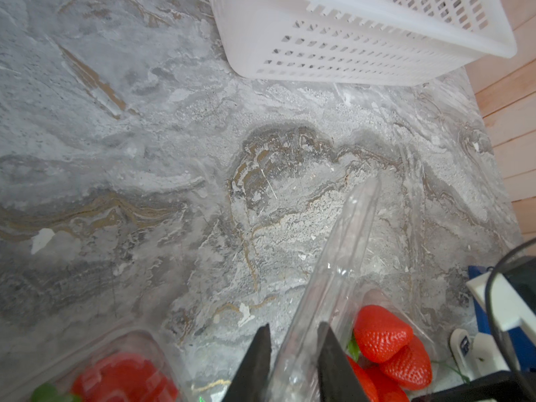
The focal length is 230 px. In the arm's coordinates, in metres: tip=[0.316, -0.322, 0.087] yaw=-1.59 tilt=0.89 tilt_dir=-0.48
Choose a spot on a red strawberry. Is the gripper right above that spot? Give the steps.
Red strawberry: pixel (381, 334)
Where the gripper would land: (245, 313)
Error right in the image ≈ 0.089 m
Error up in the image ≈ -0.014 m
Image right, in the arm's axes = (cos(yaw), sin(yaw)) = (cos(-1.59), sin(-1.59)) = (-0.019, -1.000)
Image up, in the arm's axes = (-sin(yaw), cos(yaw)) = (1.000, -0.019)
Move = error right × image right + error up × image up = 0.089 × (-0.019, -1.000) + (-0.014) × (1.000, -0.019) = (-0.016, -0.089) m
New position = tip + move = (0.316, -0.322) + (-0.016, -0.089) = (0.300, -0.411) m
Distance to move = √((-0.016)² + (-0.089)²) = 0.090 m
Lined up (within 0.02 m)? 0.090 ≥ 0.02, so no
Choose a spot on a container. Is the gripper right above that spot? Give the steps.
Container: pixel (339, 267)
Where the gripper would land: (245, 313)
Error right in the image ≈ 0.082 m
Error up in the image ≈ 0.031 m
Image right, in the arm's axes = (cos(yaw), sin(yaw)) = (cos(-1.59), sin(-1.59)) = (-0.019, -1.000)
Image up, in the arm's axes = (-sin(yaw), cos(yaw)) = (1.000, -0.019)
Move = error right × image right + error up × image up = 0.082 × (-0.019, -1.000) + 0.031 × (1.000, -0.019) = (0.029, -0.083) m
New position = tip + move = (0.316, -0.322) + (0.029, -0.083) = (0.345, -0.405) m
Distance to move = √(0.029² + (-0.083)²) = 0.088 m
Lined up (within 0.02 m)? 0.088 ≥ 0.02, so no
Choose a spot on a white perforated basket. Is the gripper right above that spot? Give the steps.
White perforated basket: pixel (386, 42)
Where the gripper would land: (245, 313)
Error right in the image ≈ 0.084 m
Error up in the image ≈ 0.196 m
Image right, in the arm's axes = (cos(yaw), sin(yaw)) = (cos(-1.59), sin(-1.59)) = (-0.019, -1.000)
Image up, in the arm's axes = (-sin(yaw), cos(yaw)) = (1.000, -0.019)
Move = error right × image right + error up × image up = 0.084 × (-0.019, -1.000) + 0.196 × (1.000, -0.019) = (0.194, -0.088) m
New position = tip + move = (0.316, -0.322) + (0.194, -0.088) = (0.510, -0.410) m
Distance to move = √(0.194² + (-0.088)²) = 0.213 m
Lined up (within 0.02 m)? 0.213 ≥ 0.02, so no
